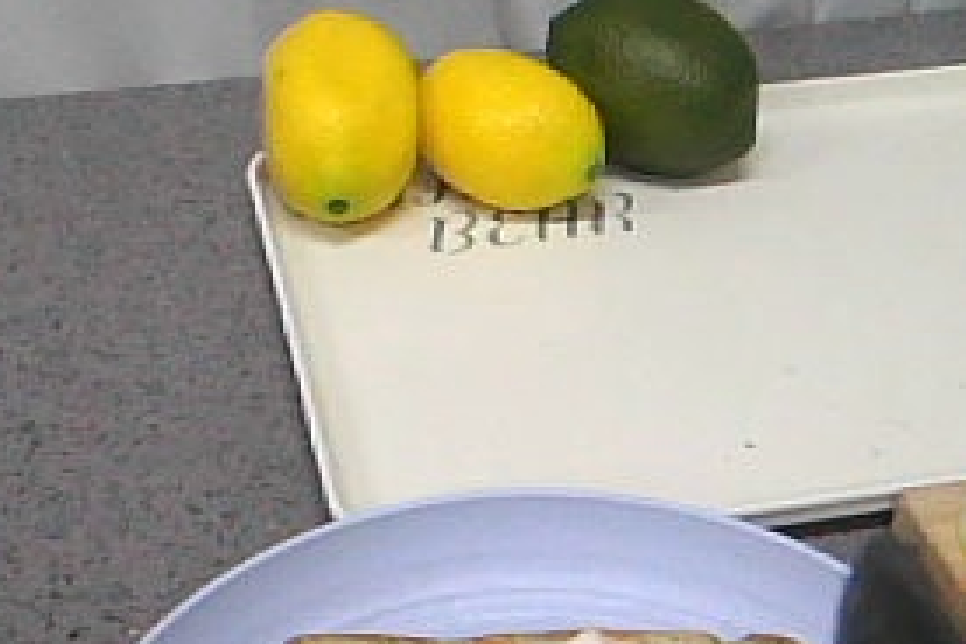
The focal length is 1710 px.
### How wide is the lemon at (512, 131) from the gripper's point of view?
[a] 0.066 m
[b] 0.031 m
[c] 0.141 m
a

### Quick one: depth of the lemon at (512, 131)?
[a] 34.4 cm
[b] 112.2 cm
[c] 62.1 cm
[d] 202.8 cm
c

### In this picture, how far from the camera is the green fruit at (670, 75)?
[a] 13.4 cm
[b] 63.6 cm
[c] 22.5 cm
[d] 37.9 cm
b

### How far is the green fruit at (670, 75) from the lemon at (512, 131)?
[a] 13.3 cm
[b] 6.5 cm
b

